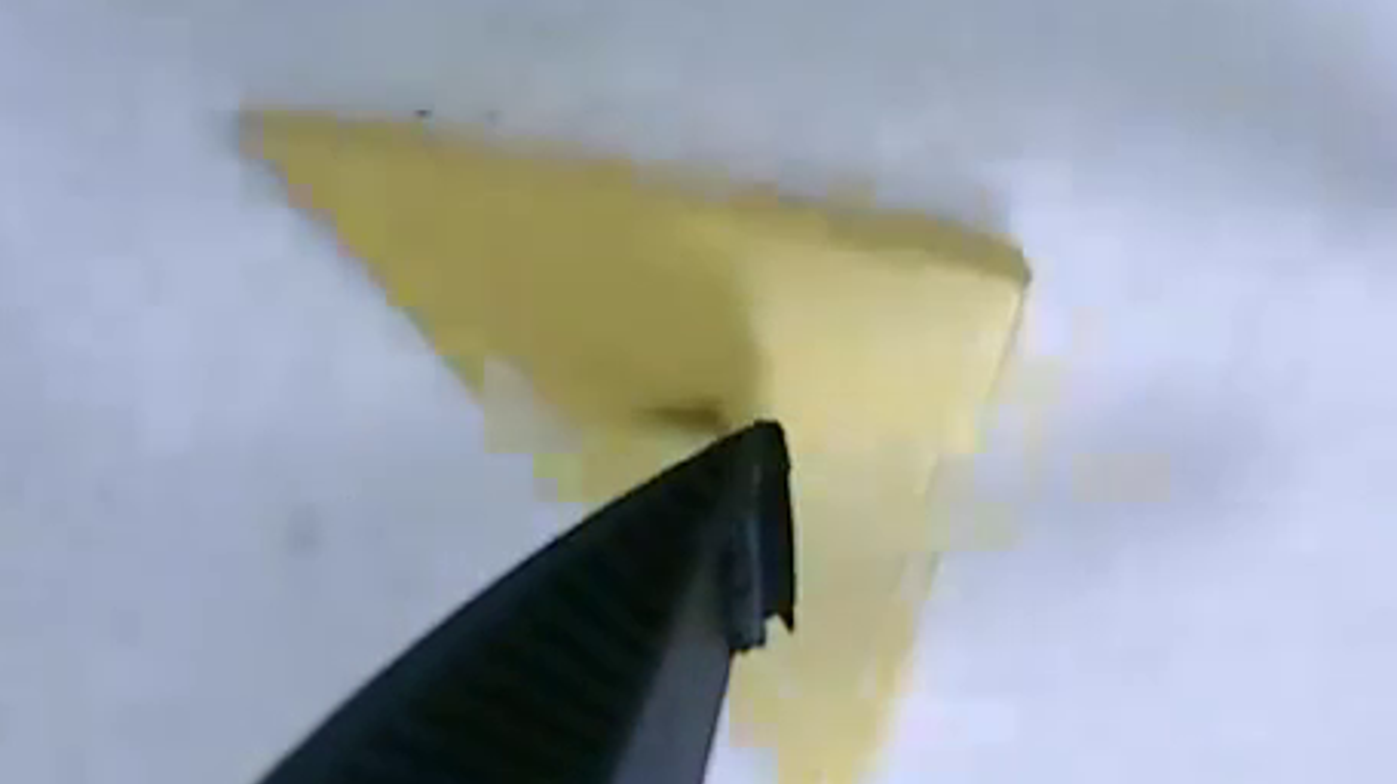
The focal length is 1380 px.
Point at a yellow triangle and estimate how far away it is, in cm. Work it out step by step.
Location: (647, 289)
Opposite edges: (539, 477), (878, 204)
Span in the image = sqrt((878 - 539)**2 + (477 - 204)**2) = 435 px
True span ~ 4.7 cm
Depth = focal length * true span / span in the image = 1380 * 4.7 / 435 = 14.9 cm
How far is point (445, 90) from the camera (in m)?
0.129
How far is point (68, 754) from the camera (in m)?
0.156
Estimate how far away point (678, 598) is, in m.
0.106
